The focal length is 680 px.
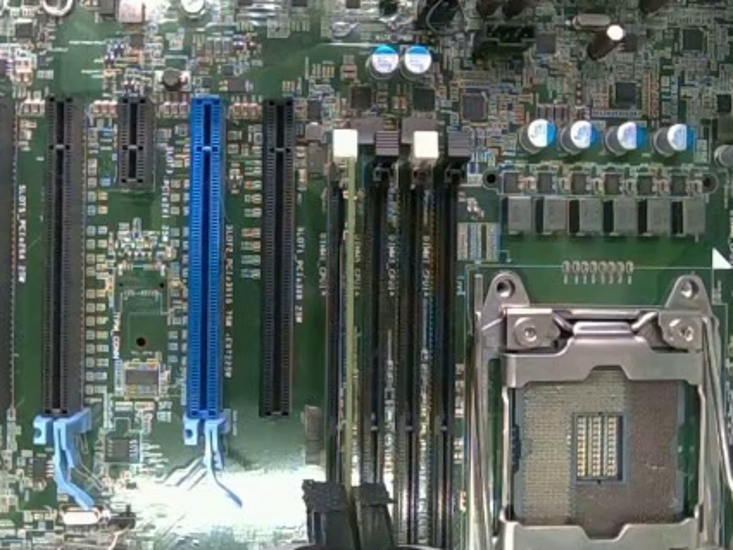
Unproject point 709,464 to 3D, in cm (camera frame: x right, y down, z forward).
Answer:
(10.3, 5.7, 21.3)

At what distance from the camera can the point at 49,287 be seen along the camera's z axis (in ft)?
0.63

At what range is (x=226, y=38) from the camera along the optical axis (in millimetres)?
196

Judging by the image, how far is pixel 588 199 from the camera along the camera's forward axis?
20.7cm

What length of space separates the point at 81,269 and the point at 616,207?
0.16m

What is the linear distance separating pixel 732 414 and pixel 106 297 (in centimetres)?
19.2

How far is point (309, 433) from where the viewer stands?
0.20 meters

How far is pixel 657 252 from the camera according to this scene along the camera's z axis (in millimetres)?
212

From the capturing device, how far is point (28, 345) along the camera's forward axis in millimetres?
192

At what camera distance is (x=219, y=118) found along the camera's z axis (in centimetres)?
19.1

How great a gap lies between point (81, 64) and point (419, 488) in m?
0.16

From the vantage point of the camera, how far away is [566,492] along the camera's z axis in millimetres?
208

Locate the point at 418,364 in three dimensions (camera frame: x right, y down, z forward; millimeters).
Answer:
(15, 26, 204)

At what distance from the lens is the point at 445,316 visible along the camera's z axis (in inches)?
8.03

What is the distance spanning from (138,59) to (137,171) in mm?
34

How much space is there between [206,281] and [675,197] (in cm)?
14.3

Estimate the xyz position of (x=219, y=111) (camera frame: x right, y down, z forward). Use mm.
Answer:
(-42, -47, 191)

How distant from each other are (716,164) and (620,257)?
0.04 metres
